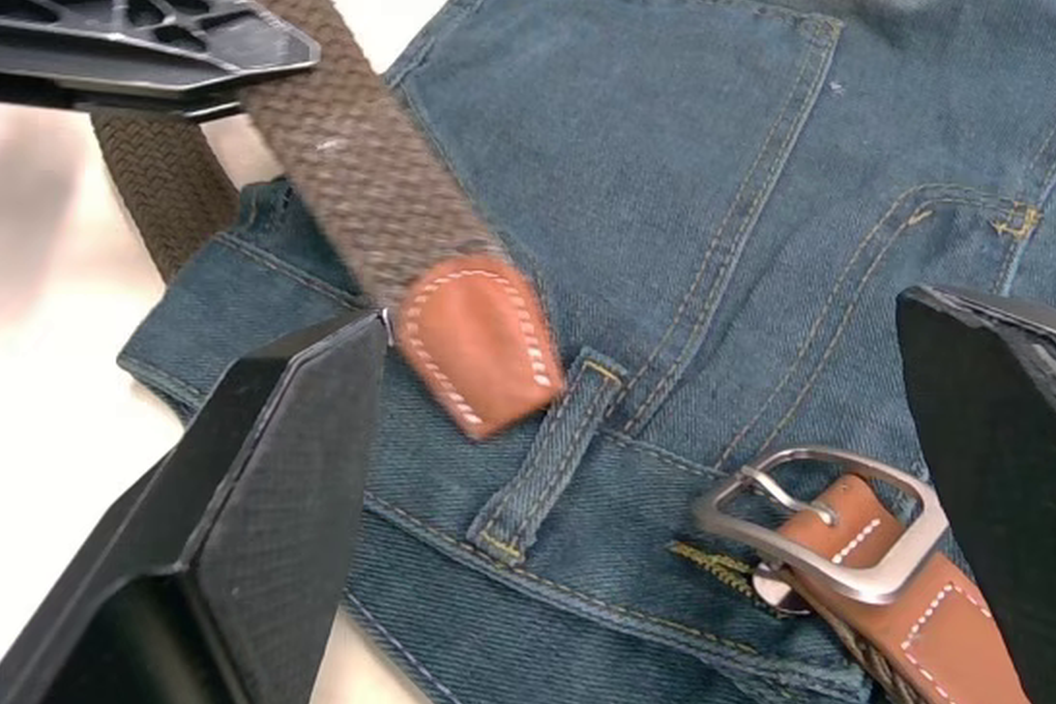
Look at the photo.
Determine the physical width of the silver buckle at 879,583. In centimeters, please. 4.3 cm
